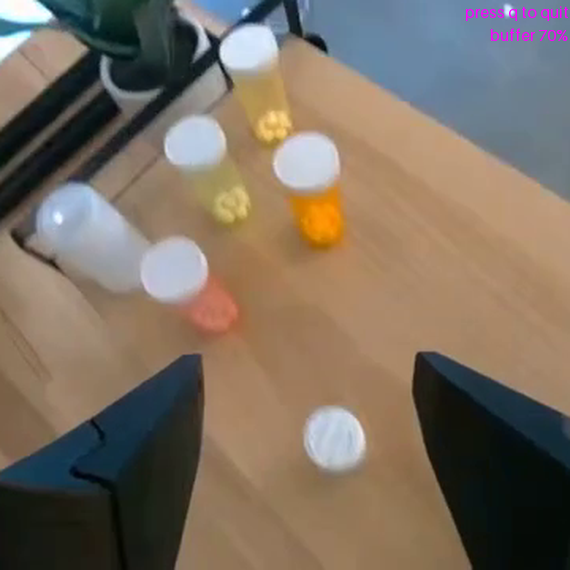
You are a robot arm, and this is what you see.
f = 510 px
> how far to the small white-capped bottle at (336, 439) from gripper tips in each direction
It needs 0.011m right, 0.046m down and 0.038m forward.
